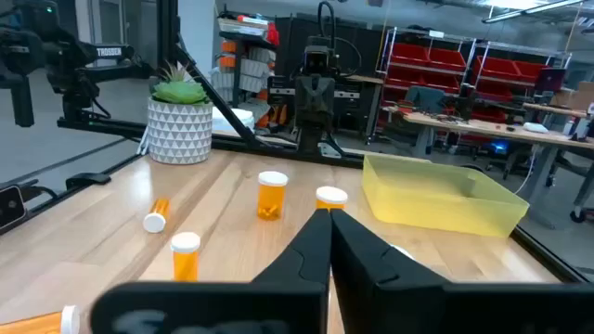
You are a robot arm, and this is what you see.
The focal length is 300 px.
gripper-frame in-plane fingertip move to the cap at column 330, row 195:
Right by 1.4 inches, down by 5.2 inches
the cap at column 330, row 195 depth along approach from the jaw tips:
11.6 inches
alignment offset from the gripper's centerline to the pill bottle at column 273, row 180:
Left by 1.9 inches, down by 4.7 inches
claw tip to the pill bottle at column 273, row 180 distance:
13.7 inches
